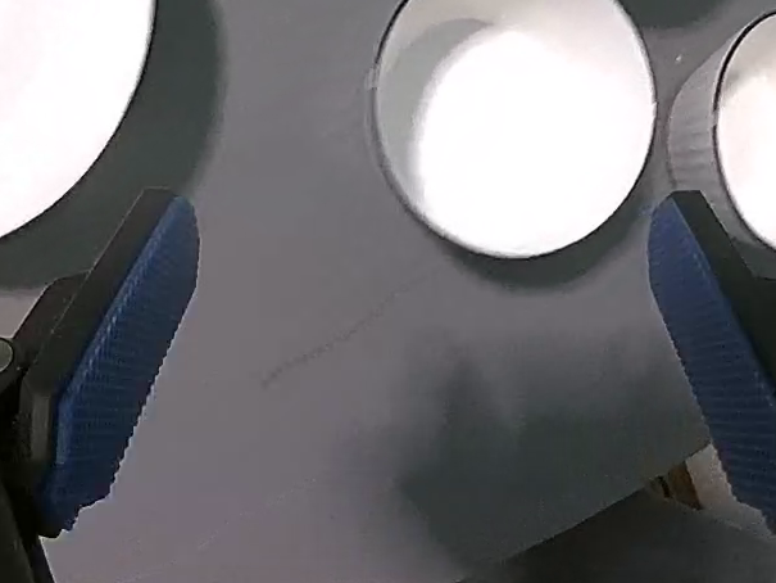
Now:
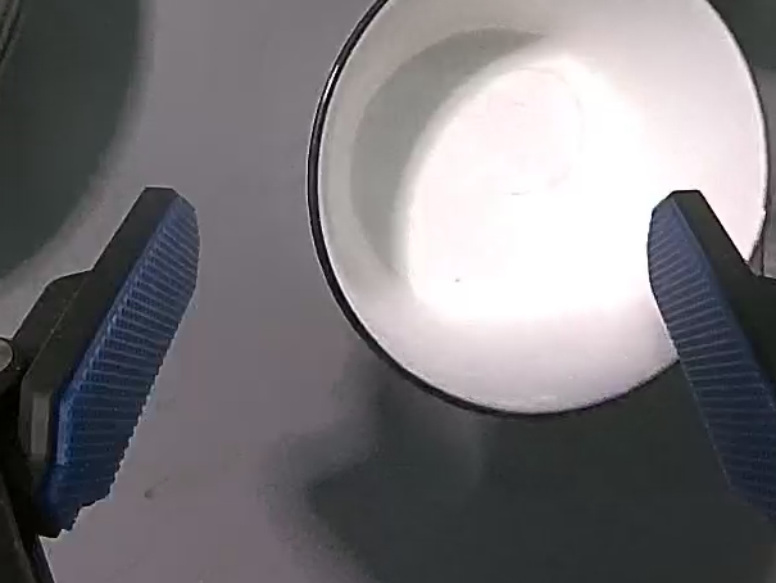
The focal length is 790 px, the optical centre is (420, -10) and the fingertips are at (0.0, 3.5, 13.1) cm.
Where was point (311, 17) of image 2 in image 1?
[338, 31]
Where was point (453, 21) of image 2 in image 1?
[436, 20]
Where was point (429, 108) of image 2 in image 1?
[425, 81]
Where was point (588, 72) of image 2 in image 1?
[528, 43]
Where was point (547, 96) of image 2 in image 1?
[501, 63]
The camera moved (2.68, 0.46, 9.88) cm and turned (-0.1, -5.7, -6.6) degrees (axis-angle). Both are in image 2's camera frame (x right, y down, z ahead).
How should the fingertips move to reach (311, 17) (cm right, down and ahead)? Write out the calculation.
In image 1: (338, 31)
Lens distortion: small
Corrected for the turn = (338, 31) rotated by (0.1, 5.7, 6.6) degrees = (413, 24)
Parallax in x = 413 − 311 = 102 px
Pixels from centre = 413 − 420 = -7 px
Depth = (focal length × move right − pixels from centre × move ahead) ÷ parallax = (790 × 2.68 − (-7) × 9.88) ÷ 102 = (2117.2 − (-69.16)) ÷ 102 = 2186.36 ÷ 102 = 21.4 cm
Right of the camera = (x − centre x) × depth ÷ focal length = (311 − 420) × 21.4 ÷ 790 = -3.0 cm
Down from the camera = (y − centre y) × depth ÷ focal length = (17 − (-10)) × 21.4 ÷ 790 = 0.7 cm
From the fingertips = (right, down, depth) − fingertips = (-3.0, 0.7, 21.4) − (0.0, 3.5, 13.1) = (-3.0, -2.8, 8.3) cm
Between the fingers? no
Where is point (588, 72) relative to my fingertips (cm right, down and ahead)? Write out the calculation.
In image 1: (528, 43)
Lens distortion: too large to triangulate
Estimated depth ≈ 20.7 cm
Right of the camera = (x − centre x) × depth ÷ focal length = (588 − 420) × 20.7 ÷ 790 = 4.4 cm
Down from the camera = (y − centre y) × depth ÷ focal length = (72 − (-10)) × 20.7 ÷ 790 = 2.1 cm
From the fingertips = (right, down, depth) − fingertips = (4.4, 2.1, 20.7) − (0.0, 3.5, 13.1) = (4.4, -1.4, 7.6) cm
Between the fingers? no
